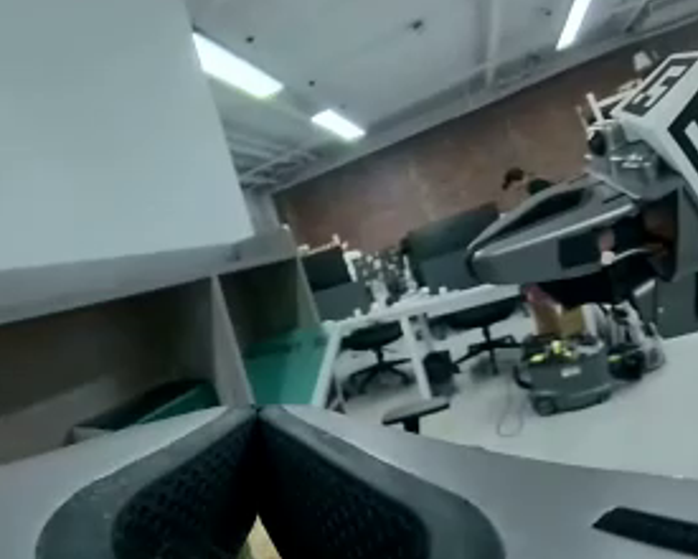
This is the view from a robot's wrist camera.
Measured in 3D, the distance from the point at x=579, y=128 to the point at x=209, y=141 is 5.85 metres.
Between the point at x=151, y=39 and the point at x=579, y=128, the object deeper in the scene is the point at x=579, y=128.
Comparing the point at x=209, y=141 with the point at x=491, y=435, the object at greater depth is the point at x=491, y=435.
